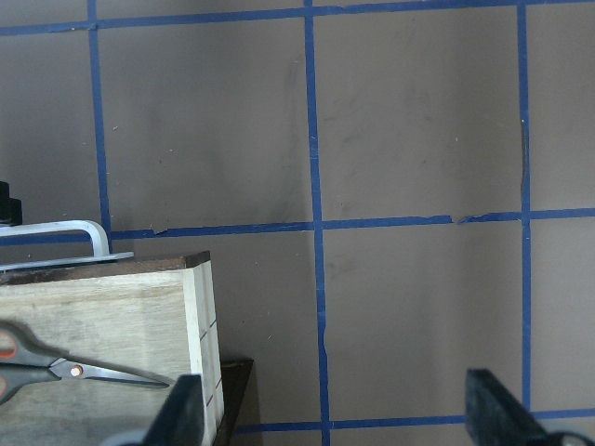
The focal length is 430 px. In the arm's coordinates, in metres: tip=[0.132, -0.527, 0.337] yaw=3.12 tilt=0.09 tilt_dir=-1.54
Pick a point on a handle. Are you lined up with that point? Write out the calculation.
Handle: pixel (15, 376)
Where the gripper would land: (314, 271)
Offset right in the image ≈ -0.264 m
Offset up in the image ≈ -0.071 m
Image right, in the arm's axes = (cos(yaw), sin(yaw)) = (cos(3.12), sin(3.12)) = (-1.000, 0.022)
Image up, in the arm's axes = (-sin(yaw), cos(yaw)) = (-0.022, -1.000)
Move = offset right · image right + offset up · image up = -0.264 · (-1.000, 0.022) + (-0.071) · (-0.022, -1.000) = (0.266, 0.065) m
Goal = tip + move = (0.132, -0.527) + (0.266, 0.065) = (0.398, -0.462) m
Length of the move = √(0.266² + 0.065²) = 0.274 m
Lined up (within 0.02 m)? 0.274 ≥ 0.02, so no
